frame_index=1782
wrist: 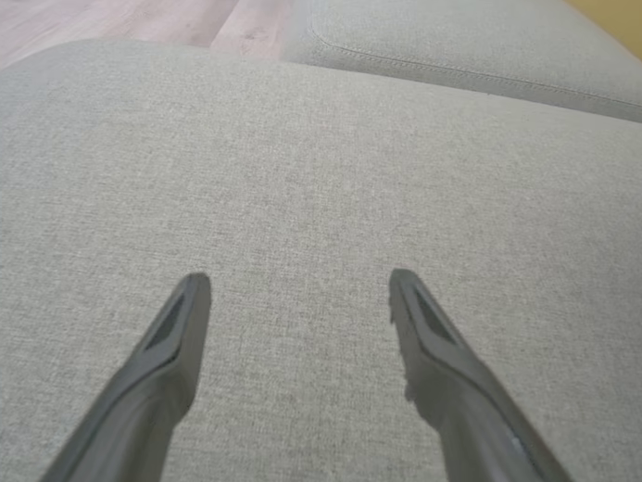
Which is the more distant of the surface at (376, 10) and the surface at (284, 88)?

The surface at (376, 10)

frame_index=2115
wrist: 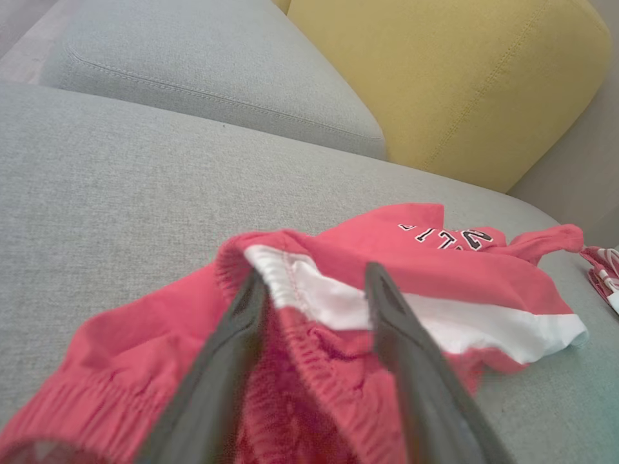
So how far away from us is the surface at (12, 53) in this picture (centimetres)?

Roughly 92.8 centimeters

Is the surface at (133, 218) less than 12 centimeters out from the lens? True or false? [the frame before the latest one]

False

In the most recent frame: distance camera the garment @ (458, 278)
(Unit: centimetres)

Roughly 15.7 centimeters

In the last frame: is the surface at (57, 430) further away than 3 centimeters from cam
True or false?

True

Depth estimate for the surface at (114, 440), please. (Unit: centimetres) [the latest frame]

Roughly 7.1 centimeters

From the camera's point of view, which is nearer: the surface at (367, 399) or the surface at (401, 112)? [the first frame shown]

The surface at (367, 399)

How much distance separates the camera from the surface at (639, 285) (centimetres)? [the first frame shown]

Roughly 23.2 centimeters

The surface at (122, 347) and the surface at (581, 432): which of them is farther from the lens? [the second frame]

The surface at (581, 432)

